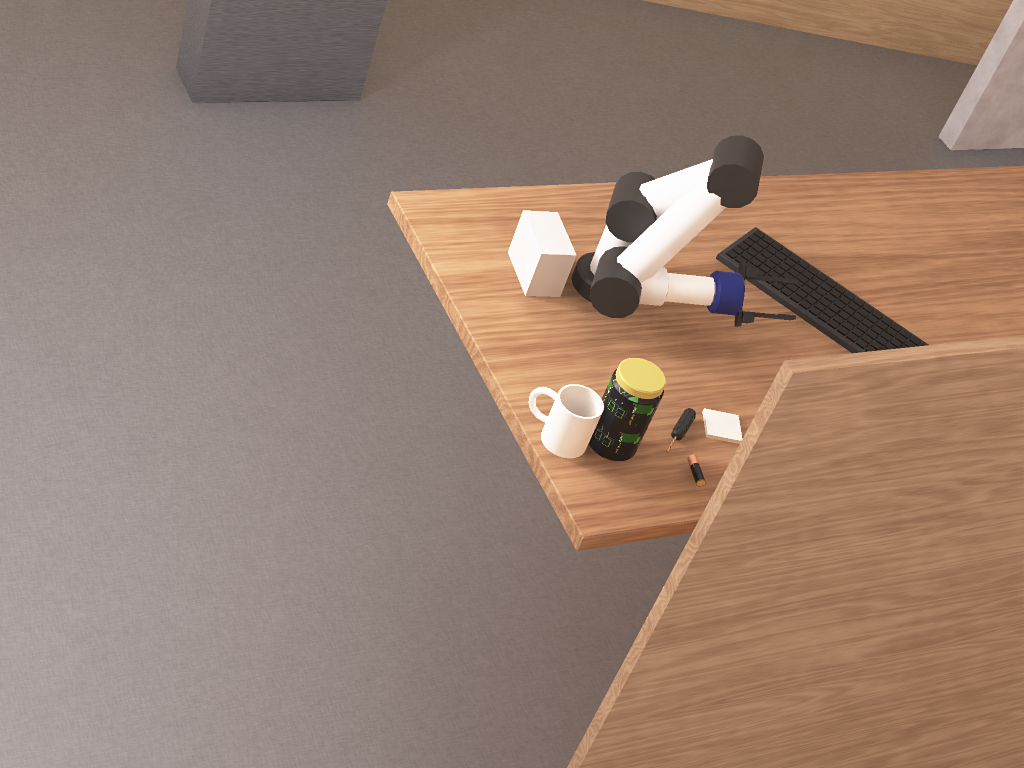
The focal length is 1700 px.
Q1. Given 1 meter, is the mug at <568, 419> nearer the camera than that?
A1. No.

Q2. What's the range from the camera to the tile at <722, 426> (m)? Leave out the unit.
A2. 2.6

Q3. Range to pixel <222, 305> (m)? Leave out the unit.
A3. 3.6

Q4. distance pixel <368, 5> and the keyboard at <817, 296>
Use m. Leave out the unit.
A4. 1.7

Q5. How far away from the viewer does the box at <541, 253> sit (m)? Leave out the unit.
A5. 2.6

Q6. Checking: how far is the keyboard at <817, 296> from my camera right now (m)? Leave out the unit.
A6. 2.9

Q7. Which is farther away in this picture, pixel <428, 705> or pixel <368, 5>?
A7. pixel <368, 5>

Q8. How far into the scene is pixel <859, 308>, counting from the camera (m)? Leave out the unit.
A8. 2.9

